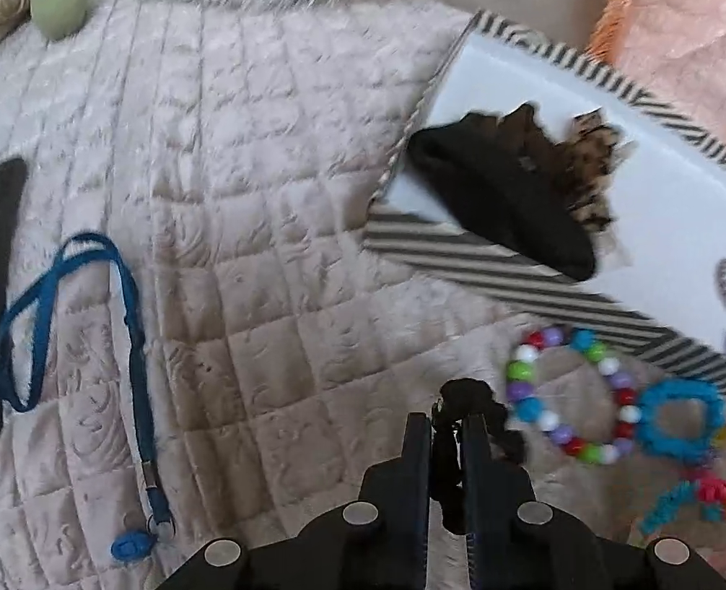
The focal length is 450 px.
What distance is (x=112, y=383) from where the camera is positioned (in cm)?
15.6

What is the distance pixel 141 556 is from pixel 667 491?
23.1cm

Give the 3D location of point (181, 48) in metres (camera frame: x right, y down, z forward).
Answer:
(-0.138, -0.176, 0.267)

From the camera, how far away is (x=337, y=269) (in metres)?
0.200

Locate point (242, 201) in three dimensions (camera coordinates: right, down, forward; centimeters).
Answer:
(-5.9, -4.6, 20.9)

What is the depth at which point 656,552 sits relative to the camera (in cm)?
5.4

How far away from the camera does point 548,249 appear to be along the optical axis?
0.174 m

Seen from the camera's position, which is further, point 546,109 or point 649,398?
point 546,109

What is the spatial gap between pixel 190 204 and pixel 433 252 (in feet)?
0.382

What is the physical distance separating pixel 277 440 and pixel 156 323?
65mm

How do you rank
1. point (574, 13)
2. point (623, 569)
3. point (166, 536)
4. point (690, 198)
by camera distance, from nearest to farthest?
point (623, 569) → point (166, 536) → point (690, 198) → point (574, 13)

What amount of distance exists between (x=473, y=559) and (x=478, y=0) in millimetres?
499

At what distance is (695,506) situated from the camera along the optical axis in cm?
15.9

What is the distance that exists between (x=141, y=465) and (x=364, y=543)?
107mm

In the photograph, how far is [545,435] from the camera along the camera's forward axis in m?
0.171

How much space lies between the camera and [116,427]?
0.487ft

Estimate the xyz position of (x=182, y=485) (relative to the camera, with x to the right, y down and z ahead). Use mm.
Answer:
(-66, 64, 138)

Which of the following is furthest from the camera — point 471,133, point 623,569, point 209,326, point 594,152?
point 594,152

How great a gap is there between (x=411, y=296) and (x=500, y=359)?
0.049m

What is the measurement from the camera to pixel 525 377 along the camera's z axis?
179 millimetres

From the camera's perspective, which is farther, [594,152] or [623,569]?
[594,152]

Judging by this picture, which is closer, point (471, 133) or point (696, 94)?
point (471, 133)

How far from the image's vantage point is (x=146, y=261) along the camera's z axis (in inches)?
6.79
